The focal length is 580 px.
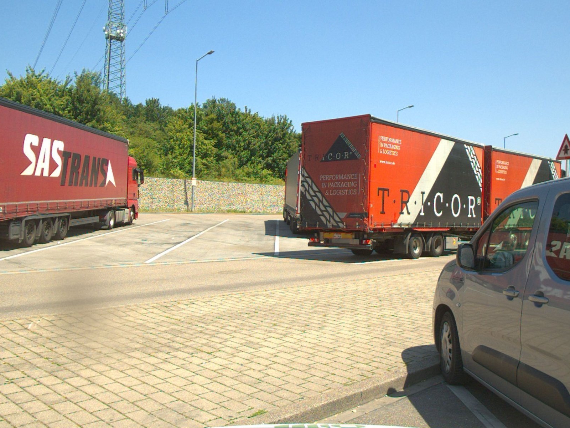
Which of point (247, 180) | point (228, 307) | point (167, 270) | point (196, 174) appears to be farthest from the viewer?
point (247, 180)

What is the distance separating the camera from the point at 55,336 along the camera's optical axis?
19.7 ft

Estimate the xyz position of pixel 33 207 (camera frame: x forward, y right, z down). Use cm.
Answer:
(1757, -767, -19)

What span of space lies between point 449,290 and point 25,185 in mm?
14917

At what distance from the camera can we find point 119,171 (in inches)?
1050

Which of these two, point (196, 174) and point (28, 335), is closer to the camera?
point (28, 335)

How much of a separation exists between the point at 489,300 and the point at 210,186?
4675cm

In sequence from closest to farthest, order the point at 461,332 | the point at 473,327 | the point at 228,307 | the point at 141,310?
the point at 473,327 → the point at 461,332 → the point at 141,310 → the point at 228,307

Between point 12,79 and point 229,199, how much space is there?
64.0ft

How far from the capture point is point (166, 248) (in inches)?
767

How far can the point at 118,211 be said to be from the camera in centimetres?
2702

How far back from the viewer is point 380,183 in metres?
16.8

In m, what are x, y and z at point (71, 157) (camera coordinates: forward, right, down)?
(20.46, -7.59, -1.90)

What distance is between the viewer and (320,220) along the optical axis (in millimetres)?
17144

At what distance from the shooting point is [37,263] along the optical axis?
14492mm

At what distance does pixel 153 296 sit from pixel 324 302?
9.52ft

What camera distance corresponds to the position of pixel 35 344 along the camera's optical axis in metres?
5.75

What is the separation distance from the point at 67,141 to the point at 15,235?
15.1 feet

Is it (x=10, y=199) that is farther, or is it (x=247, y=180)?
(x=247, y=180)

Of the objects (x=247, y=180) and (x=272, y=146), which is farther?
(x=272, y=146)

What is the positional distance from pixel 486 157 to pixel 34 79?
3420 cm

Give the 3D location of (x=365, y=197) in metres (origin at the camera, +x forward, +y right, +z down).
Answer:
(16.25, 2.29, -0.45)

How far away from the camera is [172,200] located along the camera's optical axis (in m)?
47.3
